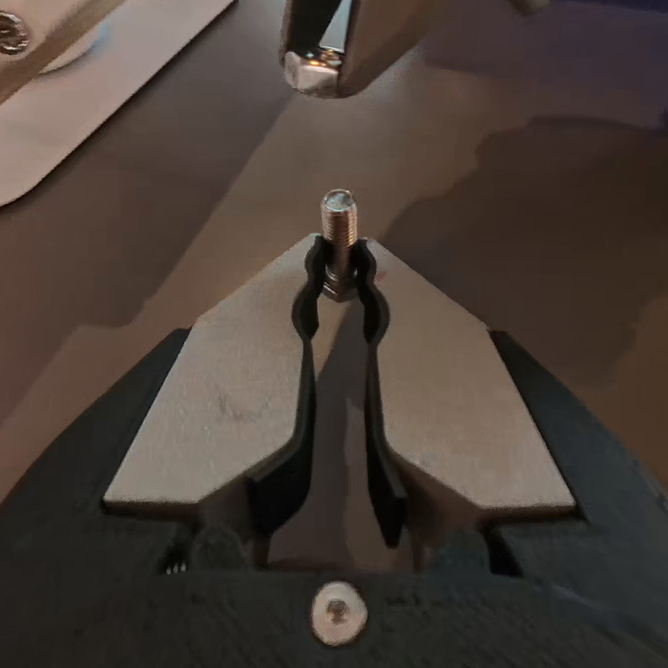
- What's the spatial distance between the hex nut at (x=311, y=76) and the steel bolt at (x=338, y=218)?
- Roughly 1.4 inches.
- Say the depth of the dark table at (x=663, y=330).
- Roughly 7.4 inches.
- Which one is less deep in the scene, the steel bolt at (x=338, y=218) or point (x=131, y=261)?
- The steel bolt at (x=338, y=218).
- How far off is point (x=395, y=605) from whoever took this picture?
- Roughly 2.1 inches.
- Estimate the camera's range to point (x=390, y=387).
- Roughly 3.3 inches.
